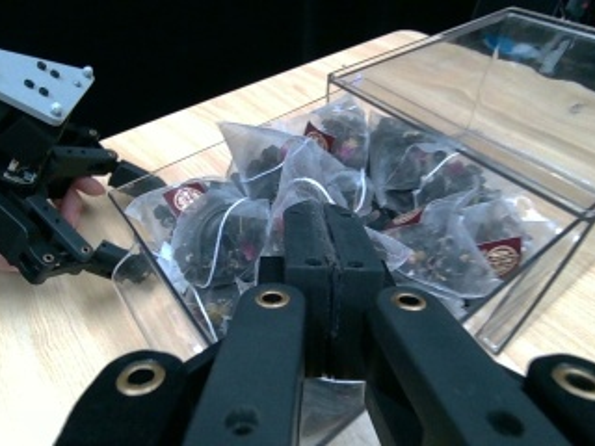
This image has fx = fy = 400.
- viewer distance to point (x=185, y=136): 0.389m
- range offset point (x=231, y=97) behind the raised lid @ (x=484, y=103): 0.062m
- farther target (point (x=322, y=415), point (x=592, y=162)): Point (x=592, y=162)
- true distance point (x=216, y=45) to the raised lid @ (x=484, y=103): 0.872m
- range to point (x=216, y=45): 1.070m
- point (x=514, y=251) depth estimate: 0.170m
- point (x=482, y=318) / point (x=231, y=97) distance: 0.361m
